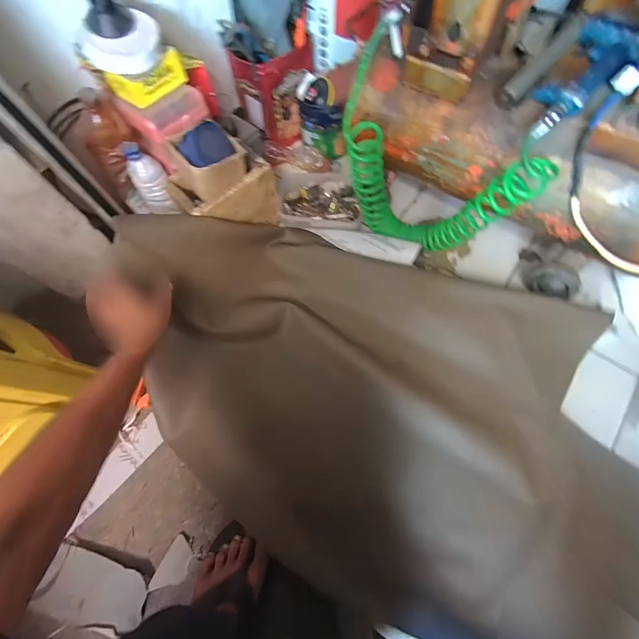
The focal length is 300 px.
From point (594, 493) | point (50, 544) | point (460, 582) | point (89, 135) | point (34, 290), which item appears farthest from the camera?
point (34, 290)

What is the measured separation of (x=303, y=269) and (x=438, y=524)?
1.806ft

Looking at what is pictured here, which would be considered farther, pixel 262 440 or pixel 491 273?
pixel 491 273

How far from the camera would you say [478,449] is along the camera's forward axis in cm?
56.3

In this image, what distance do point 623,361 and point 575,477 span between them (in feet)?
0.858

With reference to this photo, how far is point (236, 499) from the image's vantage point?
1.871ft

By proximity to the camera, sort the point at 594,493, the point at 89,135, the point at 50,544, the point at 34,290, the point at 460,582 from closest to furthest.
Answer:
the point at 50,544 → the point at 460,582 → the point at 594,493 → the point at 89,135 → the point at 34,290

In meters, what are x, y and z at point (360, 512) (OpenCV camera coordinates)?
(0.078, 0.368, 0.576)

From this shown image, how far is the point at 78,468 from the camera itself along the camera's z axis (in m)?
0.311

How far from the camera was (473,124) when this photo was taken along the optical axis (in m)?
0.518

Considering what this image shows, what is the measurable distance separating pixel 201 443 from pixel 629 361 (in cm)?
86.9

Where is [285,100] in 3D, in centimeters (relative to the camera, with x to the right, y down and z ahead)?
(-8.7, -56.2, 77.6)

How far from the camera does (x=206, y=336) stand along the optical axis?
0.606 m

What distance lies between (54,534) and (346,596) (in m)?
0.463

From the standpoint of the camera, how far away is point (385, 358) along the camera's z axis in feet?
2.078

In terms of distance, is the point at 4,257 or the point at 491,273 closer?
the point at 4,257

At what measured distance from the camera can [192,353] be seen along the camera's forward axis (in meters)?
0.590

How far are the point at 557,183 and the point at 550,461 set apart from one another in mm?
488

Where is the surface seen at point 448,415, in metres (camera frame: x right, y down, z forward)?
(0.248, 0.184, 0.582)

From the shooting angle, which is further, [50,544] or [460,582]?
[460,582]

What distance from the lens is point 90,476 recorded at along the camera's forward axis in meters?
0.326

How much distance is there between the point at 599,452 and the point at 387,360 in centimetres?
40.1

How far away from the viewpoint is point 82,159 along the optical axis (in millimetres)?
637
